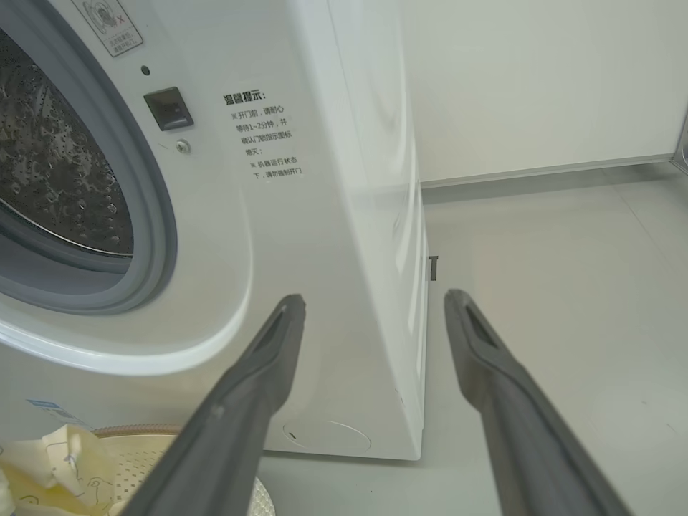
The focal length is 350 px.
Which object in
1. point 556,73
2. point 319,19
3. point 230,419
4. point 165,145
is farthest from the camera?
point 556,73

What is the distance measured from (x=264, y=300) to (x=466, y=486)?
0.34 metres

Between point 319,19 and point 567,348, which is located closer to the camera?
point 319,19

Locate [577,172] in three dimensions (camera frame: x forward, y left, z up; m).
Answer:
(0.843, -0.589, 0.216)

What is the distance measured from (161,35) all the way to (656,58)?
0.84 m

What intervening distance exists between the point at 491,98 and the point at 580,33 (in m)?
0.18

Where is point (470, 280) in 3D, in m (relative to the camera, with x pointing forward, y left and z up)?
(0.667, -0.243, -0.043)

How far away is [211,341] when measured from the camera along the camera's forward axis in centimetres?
34.5

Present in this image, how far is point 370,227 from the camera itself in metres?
0.23

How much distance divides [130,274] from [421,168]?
2.175 feet

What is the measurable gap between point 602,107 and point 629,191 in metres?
0.21

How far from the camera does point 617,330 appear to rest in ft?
1.66

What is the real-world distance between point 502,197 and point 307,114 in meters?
0.80

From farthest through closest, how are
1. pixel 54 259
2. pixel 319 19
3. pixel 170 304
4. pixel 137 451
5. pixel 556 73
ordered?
1. pixel 556 73
2. pixel 137 451
3. pixel 54 259
4. pixel 170 304
5. pixel 319 19

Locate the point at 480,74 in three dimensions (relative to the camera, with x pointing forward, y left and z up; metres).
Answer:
(0.674, -0.268, 0.362)

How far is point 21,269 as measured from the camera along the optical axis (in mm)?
367

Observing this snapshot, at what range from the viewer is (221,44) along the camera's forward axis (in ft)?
0.53

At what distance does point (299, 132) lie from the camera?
180 millimetres

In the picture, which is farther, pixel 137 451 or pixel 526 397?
pixel 137 451

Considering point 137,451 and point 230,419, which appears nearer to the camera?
point 230,419

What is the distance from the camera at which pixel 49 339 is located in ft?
1.39

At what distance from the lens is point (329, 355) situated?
30.3 centimetres

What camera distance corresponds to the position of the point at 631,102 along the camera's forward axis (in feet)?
2.15
